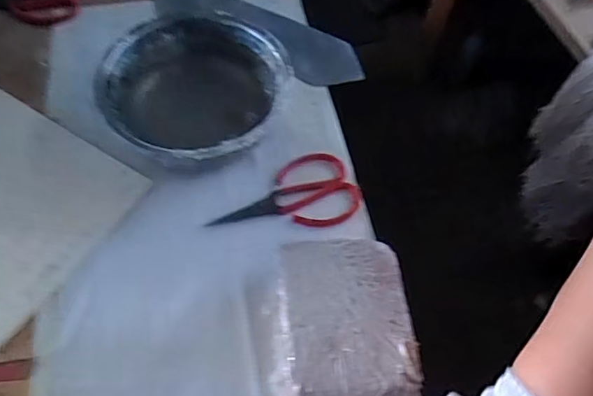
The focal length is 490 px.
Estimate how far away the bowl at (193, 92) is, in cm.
59.1
